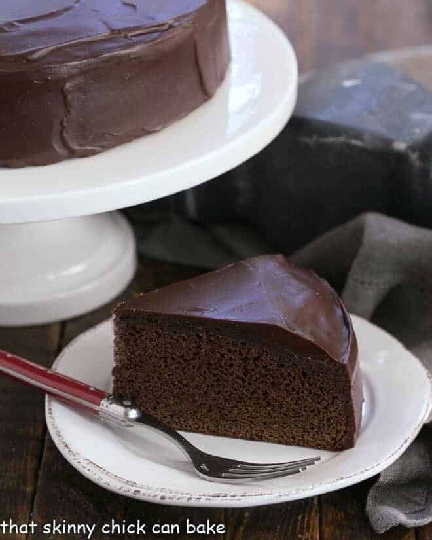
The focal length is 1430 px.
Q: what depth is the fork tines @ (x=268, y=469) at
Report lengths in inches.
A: 23.5 in
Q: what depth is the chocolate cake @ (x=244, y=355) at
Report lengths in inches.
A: 24.4 in
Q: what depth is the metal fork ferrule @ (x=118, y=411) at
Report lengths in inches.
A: 24.4 in
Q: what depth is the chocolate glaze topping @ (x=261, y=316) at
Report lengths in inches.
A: 24.0 in
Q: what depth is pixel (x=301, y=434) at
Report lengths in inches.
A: 24.8 in
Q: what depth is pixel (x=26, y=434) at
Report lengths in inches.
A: 26.0 in
